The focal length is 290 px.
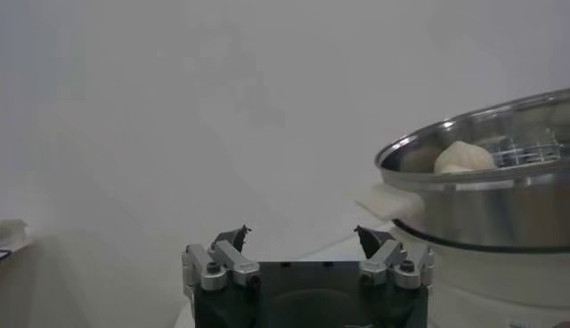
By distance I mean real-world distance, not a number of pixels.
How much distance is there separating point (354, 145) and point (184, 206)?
390 mm

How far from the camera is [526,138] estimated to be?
0.41 m

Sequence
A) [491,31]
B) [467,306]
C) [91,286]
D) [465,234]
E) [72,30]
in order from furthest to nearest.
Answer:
[491,31]
[91,286]
[72,30]
[467,306]
[465,234]

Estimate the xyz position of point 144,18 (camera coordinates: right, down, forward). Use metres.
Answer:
(-0.265, -0.274, 0.543)

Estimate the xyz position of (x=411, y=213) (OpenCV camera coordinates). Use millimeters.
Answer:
(124, 47, 287)

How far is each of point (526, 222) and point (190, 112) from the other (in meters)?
0.54

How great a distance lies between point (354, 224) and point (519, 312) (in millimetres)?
434

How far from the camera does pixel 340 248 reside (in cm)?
64.9

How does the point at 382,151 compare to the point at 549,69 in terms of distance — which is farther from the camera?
the point at 549,69

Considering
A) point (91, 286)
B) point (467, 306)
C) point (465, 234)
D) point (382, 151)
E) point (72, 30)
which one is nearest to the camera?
point (465, 234)

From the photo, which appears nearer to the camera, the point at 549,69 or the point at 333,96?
the point at 333,96

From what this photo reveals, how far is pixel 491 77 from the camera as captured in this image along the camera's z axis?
0.68 m

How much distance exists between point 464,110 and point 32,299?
102.2cm

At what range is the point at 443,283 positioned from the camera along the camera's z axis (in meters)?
0.31

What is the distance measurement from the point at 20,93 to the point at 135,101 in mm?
195

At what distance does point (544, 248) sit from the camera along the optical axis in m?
0.23

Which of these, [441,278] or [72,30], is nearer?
[441,278]

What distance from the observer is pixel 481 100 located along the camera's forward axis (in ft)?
2.27

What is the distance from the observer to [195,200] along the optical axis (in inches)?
24.05

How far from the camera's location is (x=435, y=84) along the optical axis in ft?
2.18

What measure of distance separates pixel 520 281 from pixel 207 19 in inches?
23.89

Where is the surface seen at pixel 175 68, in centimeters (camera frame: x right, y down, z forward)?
(-21.4, -18.8, 56.6)

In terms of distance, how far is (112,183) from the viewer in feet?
1.89
